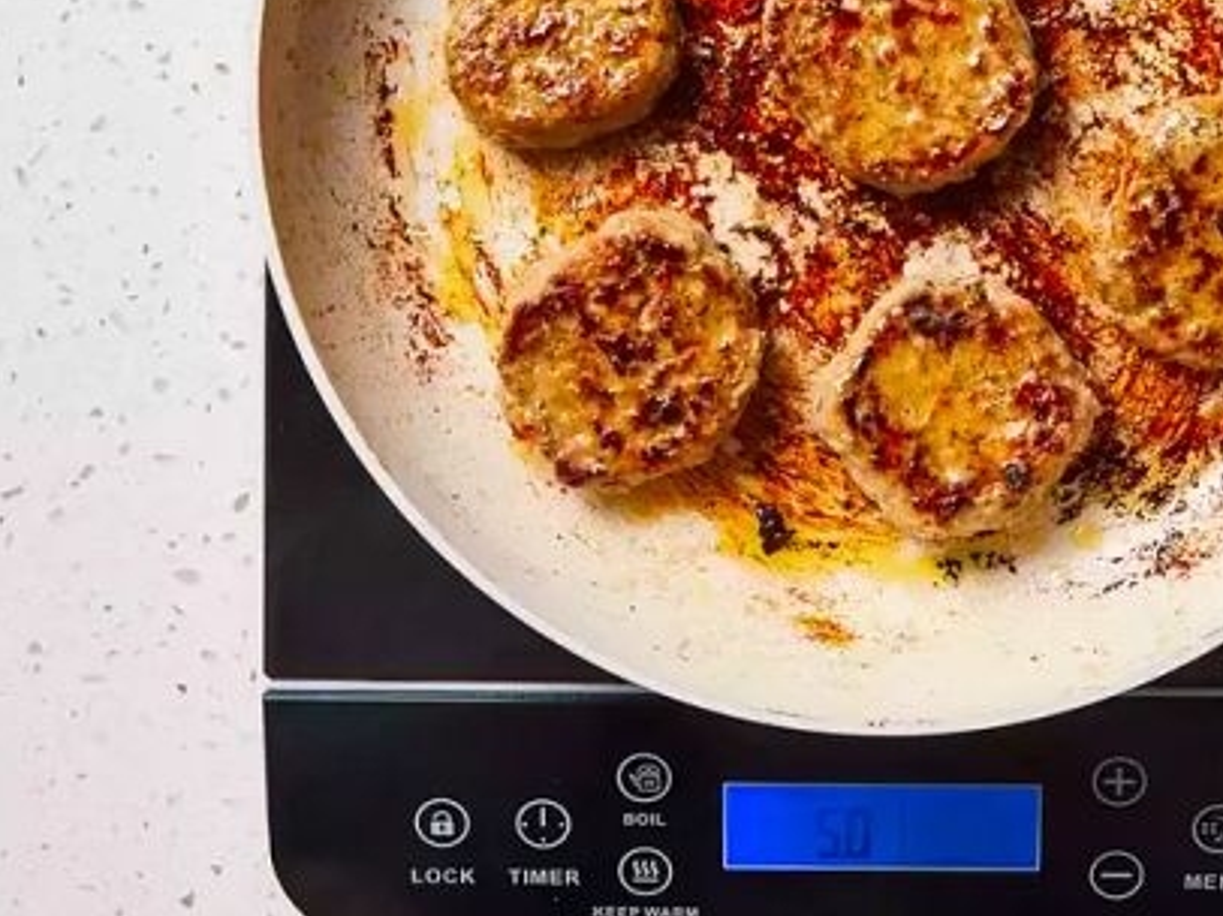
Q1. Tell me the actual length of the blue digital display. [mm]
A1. 76

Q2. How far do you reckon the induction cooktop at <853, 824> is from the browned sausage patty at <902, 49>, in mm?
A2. 184

